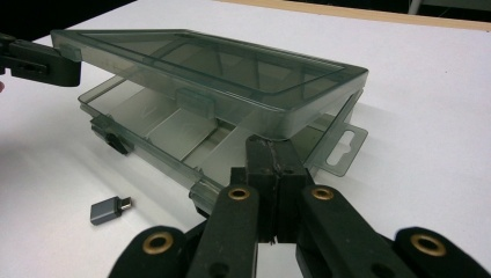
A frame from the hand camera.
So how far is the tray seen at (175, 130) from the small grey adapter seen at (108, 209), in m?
Around 0.070 meters

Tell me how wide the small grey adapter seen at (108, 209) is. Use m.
Around 0.014 meters

